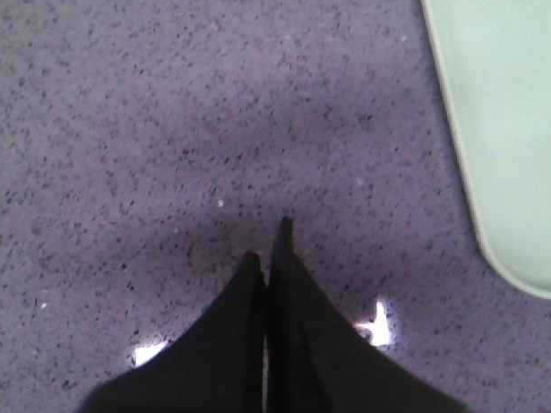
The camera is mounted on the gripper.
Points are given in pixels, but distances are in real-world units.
Kindly provide the distance between the spot at (348,195) and the spot at (148,124). Answer in a sentence.
The straight-line distance between the spot at (348,195) and the spot at (148,124) is 0.109 meters.

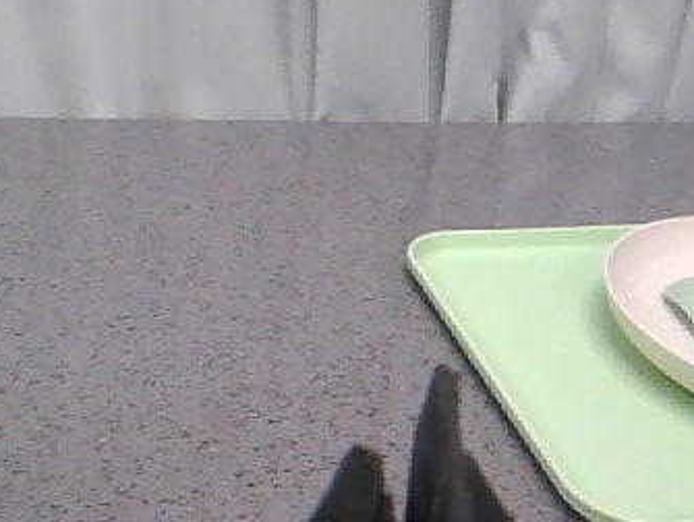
Kindly provide the distance between the spot at (504,85) and the spot at (398,429). Answer in a sentence.
The straight-line distance between the spot at (504,85) and the spot at (398,429) is 0.492 meters.

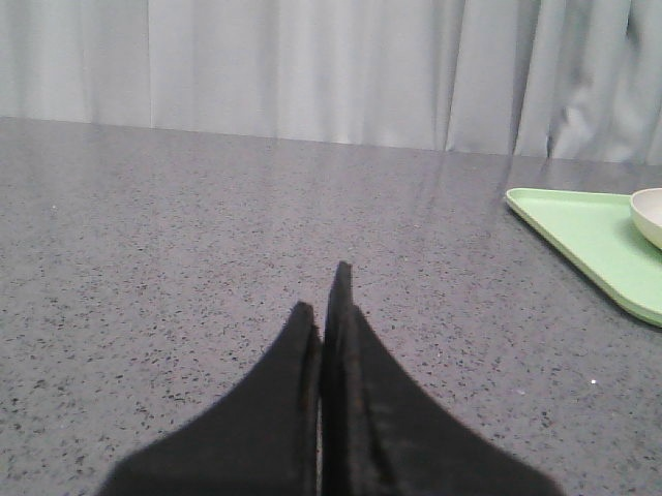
Kindly provide the distance between the spot at (88,381) and the spot at (547,250). Answer in a sentence.
The straight-line distance between the spot at (88,381) and the spot at (547,250) is 0.358 meters.

